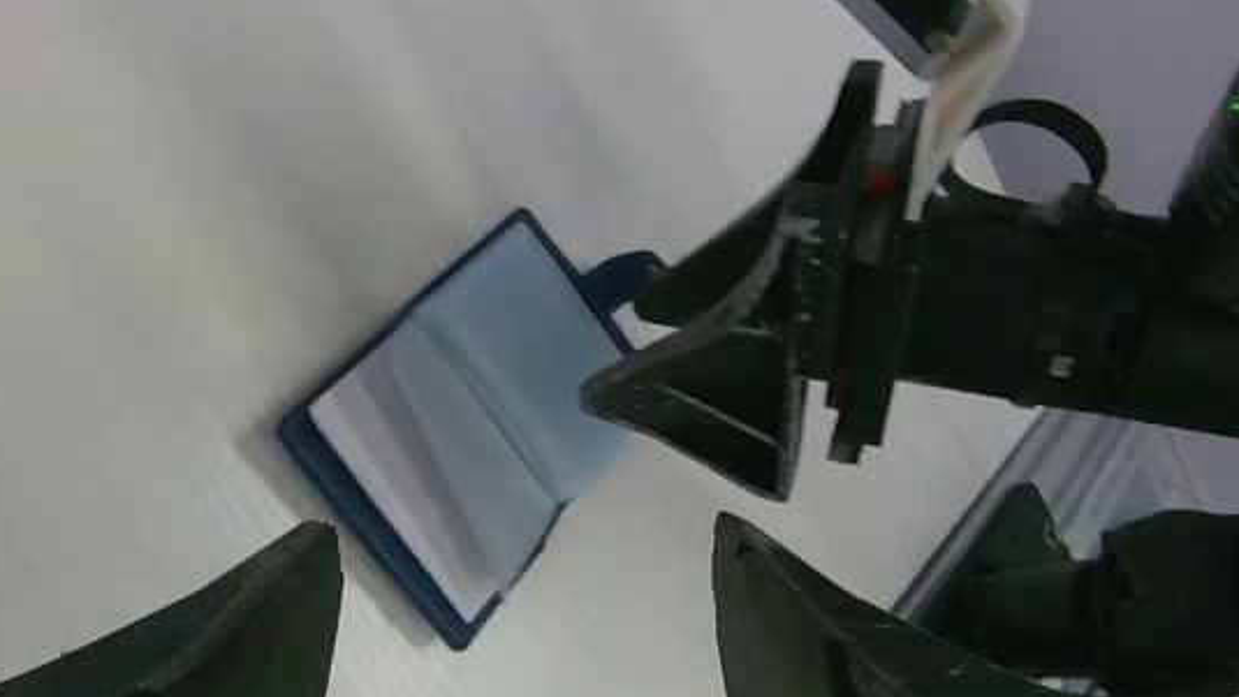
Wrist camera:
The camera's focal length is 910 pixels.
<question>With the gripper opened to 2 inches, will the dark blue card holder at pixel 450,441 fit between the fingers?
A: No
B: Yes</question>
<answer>A: No</answer>
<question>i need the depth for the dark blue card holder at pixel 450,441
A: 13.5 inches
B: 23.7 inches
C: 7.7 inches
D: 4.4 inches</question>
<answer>A: 13.5 inches</answer>
